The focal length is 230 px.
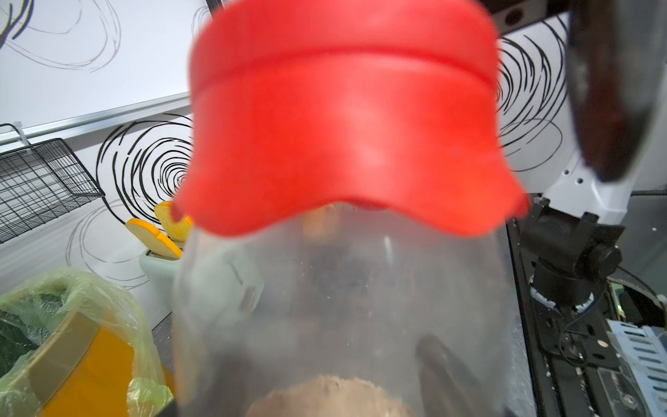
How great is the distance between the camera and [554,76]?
0.47 m

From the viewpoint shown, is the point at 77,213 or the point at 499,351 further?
the point at 77,213

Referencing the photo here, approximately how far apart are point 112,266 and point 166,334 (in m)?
0.19

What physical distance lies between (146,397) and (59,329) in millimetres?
85

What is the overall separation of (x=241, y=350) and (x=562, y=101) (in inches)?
27.30

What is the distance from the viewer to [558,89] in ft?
1.55

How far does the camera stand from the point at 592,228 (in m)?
0.27

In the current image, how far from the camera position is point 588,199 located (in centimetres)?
27.5

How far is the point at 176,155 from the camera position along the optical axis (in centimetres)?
62.6

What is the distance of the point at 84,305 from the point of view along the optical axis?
0.20m

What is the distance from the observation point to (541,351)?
0.31 metres

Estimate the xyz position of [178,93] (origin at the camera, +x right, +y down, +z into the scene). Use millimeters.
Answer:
(-406, -294, 620)

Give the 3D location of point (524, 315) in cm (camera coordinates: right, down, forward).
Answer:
(29.5, 14.8, 35.5)

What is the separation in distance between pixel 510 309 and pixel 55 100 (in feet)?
2.87

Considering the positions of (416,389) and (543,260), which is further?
(543,260)

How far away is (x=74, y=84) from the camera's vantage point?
0.46 metres

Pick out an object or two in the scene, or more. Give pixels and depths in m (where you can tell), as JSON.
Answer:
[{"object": "jar", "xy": [342, 306]}, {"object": "lid", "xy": [342, 119]}, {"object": "bucket", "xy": [89, 361], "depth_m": 0.185}, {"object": "oatmeal", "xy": [332, 395]}]

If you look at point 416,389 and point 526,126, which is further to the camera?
point 526,126
